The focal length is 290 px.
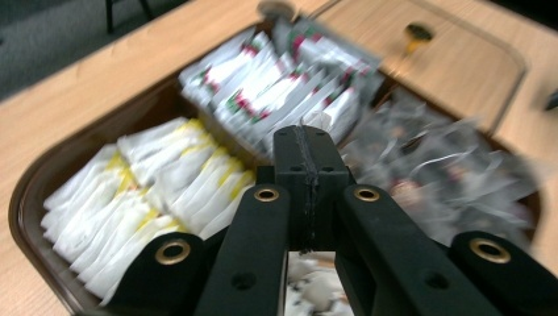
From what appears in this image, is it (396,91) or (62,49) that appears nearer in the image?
(396,91)

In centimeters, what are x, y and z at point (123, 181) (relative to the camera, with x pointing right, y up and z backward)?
(-10.8, -1.6, -19.6)

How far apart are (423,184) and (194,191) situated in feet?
0.498

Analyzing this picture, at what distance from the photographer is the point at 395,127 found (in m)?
0.213

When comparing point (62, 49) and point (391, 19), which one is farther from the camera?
point (62, 49)

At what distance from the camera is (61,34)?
122.5 cm

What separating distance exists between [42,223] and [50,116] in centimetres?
13.5

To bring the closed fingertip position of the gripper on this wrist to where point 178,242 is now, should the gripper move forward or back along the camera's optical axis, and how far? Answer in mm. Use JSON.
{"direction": "back", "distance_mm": 49}

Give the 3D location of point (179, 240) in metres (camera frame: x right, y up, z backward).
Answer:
(-0.022, -0.018, -0.063)

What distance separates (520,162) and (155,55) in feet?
1.114

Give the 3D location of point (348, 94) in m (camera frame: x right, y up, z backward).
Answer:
(0.050, 0.046, -0.207)

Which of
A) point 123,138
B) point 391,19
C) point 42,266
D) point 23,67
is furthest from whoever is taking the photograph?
point 23,67

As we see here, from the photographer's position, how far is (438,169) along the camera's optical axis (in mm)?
193

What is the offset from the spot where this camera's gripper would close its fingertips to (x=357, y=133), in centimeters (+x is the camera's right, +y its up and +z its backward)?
(4.6, 2.0, -9.4)

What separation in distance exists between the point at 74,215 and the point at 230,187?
0.097 m

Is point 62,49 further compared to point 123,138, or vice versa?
point 62,49

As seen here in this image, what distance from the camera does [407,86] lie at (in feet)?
0.746

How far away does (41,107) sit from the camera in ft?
0.849

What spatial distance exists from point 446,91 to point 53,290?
376mm

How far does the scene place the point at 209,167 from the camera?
20.6 centimetres

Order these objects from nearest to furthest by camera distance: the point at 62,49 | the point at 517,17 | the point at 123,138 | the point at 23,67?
the point at 123,138 < the point at 517,17 < the point at 23,67 < the point at 62,49

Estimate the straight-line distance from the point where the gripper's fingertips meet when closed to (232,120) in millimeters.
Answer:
106

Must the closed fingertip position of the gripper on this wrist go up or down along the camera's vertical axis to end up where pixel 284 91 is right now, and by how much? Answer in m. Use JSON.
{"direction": "up", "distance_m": 0.052}

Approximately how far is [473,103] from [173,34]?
34.7 cm

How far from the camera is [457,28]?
386 mm

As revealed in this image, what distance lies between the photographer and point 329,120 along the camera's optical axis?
197 millimetres

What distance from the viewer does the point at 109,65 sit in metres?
0.293
